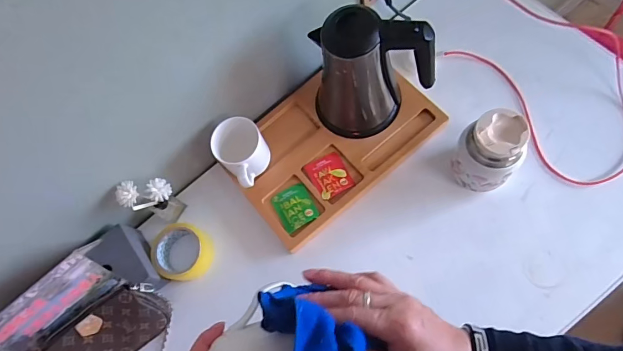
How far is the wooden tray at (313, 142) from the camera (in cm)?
70.5
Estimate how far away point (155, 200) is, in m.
0.65
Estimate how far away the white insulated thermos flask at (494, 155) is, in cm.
60.2
